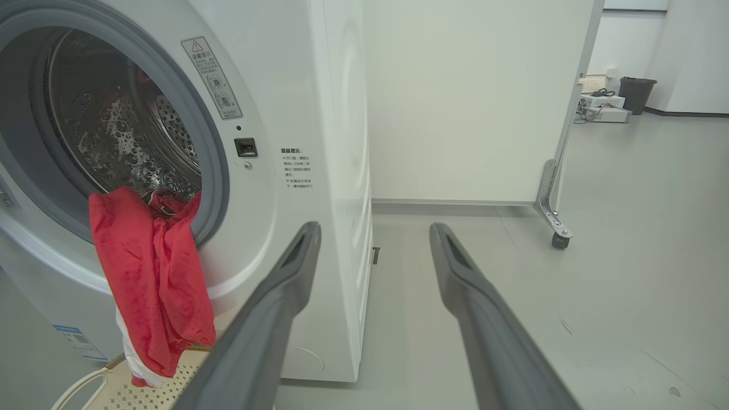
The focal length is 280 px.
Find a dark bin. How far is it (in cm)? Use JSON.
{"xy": [636, 87], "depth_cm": 294.4}
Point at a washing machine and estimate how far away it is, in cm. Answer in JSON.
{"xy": [185, 97], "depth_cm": 27.5}
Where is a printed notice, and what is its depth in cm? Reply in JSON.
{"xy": [297, 161], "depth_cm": 29.2}
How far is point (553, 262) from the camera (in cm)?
83.2
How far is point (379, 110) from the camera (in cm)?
89.4
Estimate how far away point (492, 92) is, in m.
0.840
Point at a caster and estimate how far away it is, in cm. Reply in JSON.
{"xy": [560, 242], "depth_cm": 88.3}
